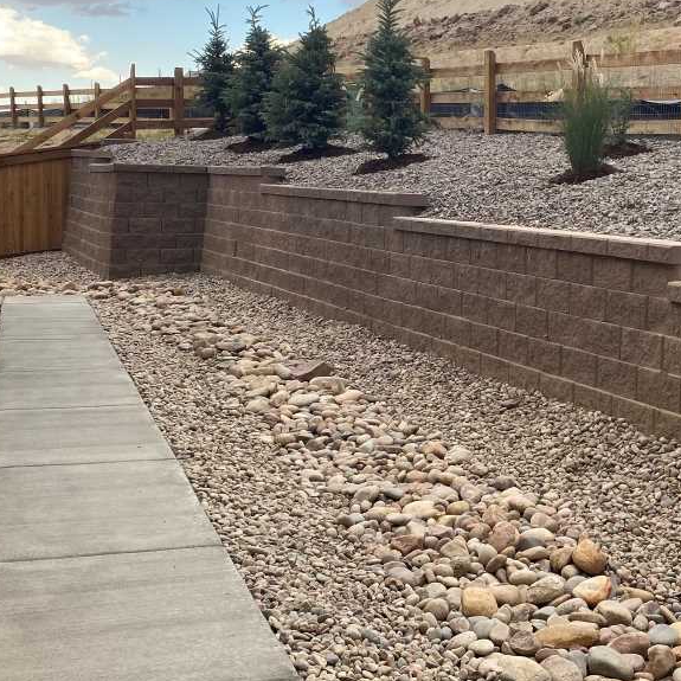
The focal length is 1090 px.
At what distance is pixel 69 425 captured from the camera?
21.3 feet

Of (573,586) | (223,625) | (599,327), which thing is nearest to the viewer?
(223,625)

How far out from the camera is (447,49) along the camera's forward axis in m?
32.4

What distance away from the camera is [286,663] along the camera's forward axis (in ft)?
11.4

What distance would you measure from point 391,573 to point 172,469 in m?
1.56

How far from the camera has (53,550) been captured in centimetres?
448

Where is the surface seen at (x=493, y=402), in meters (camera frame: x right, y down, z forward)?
(1.00, 0.40, 7.06)

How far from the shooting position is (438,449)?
6309mm

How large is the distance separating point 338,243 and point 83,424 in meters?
4.22

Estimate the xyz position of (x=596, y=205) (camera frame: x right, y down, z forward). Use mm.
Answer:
(1906, -1006, 7994)

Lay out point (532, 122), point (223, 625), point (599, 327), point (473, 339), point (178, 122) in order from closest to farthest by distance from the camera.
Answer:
point (223, 625) → point (599, 327) → point (473, 339) → point (532, 122) → point (178, 122)

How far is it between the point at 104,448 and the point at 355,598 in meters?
2.28

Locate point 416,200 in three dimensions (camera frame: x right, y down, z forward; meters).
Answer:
(0.64, -1.17, 9.07)

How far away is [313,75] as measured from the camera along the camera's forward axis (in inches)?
558

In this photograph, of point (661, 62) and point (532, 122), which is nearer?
point (661, 62)

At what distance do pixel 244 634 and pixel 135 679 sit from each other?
45 cm

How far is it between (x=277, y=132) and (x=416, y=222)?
6.23 m

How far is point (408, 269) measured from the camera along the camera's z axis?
8.84m

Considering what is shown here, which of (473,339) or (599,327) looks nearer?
(599,327)

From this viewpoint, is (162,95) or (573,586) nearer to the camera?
(573,586)

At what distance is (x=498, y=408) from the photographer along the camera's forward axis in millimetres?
6935

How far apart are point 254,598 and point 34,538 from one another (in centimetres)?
113

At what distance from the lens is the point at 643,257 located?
234 inches
